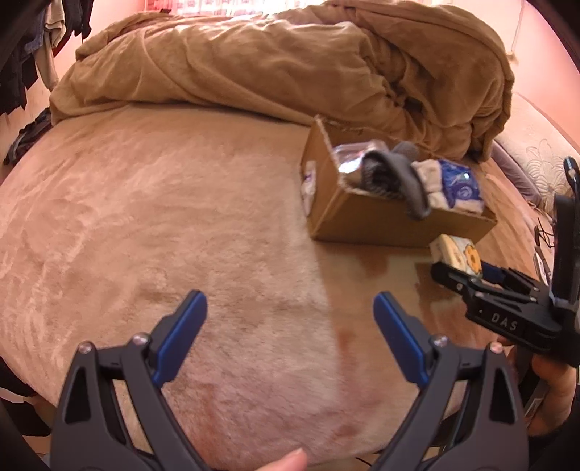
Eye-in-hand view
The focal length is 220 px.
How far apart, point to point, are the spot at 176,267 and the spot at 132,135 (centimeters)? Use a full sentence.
The distance of the spot at 176,267 from the spot at 132,135 is about 25.9 centimeters.
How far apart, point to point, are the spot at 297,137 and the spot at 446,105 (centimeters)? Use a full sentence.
The distance of the spot at 297,137 from the spot at 446,105 is about 31.5 centimeters.
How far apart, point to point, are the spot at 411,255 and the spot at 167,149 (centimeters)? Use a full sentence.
The distance of the spot at 411,255 from the spot at 167,149 is about 32.4 centimeters.
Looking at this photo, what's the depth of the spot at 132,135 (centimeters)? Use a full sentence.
The estimated depth of the spot at 132,135 from the camera is 25.9 centimeters.
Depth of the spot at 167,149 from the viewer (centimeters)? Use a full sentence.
In this image, the depth of the spot at 167,149 is roughly 24.7 centimeters.
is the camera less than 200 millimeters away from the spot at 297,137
No.
